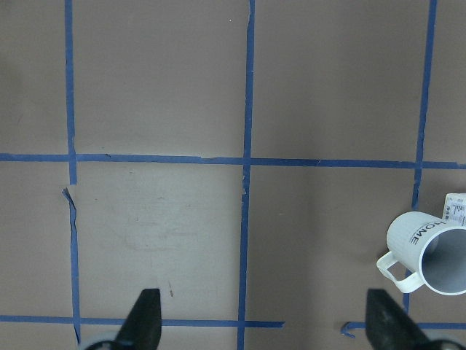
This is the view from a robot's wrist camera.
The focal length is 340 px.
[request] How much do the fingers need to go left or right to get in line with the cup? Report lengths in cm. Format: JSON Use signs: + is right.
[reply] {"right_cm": 21}
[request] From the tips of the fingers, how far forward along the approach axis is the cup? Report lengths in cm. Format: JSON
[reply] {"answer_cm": 24}
